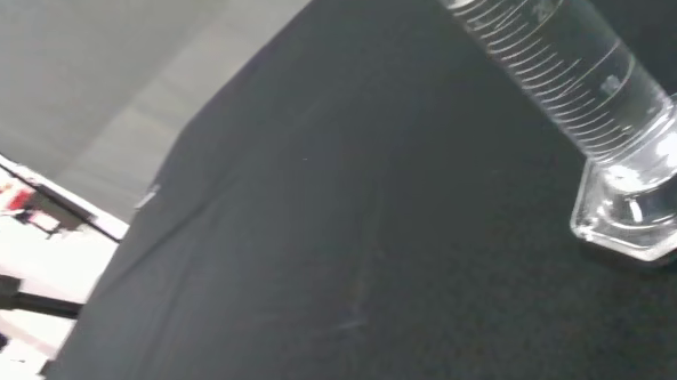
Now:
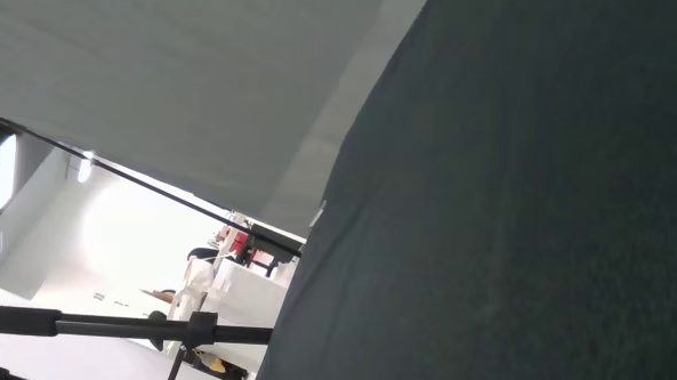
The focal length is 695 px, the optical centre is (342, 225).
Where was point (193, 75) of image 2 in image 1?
[14, 16]
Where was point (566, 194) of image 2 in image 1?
[430, 241]
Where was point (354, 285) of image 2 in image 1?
[197, 278]
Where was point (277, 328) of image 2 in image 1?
[90, 305]
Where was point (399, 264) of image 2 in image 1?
[253, 267]
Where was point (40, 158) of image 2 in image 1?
out of view
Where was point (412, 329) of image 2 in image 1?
[267, 329]
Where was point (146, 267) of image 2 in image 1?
out of view
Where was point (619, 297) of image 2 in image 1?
[471, 333]
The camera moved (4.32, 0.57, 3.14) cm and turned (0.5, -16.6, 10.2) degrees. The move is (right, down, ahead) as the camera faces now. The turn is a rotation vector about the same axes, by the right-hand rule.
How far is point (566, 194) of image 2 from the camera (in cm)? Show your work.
Same point in image 1: (430, 241)
Lens distortion: small
Without the rotation = (430, 241) rotated by (-0.5, 16.6, -10.2) degrees = (650, 212)
Disparity in x = 650 − 566 = 84 px
Pixels from centre = 650 − 342 = 308 px
Depth = (focal length × move right − pixels from centre × move ahead) / disparity = (695 × 4.32 − 308 × 3.14) / 84 = (3002.4 − 967.12) / 84 = 2035.28 / 84 = 24.2 cm
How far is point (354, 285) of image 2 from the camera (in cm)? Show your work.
Same point in image 1: (197, 278)
Lens distortion: small
Without the rotation = (197, 278) rotated by (-0.5, 16.6, -10.2) degrees = (411, 290)
Disparity in x = 411 − 354 = 57 px
Pixels from centre = 411 − 342 = 69 px
Depth = (focal length × move right − pixels from centre × move ahead) / disparity = (695 × 4.32 − 69 × 3.14) / 57 = (3002.4 − 216.66) / 57 = 2785.74 / 57 = 48.9 cm
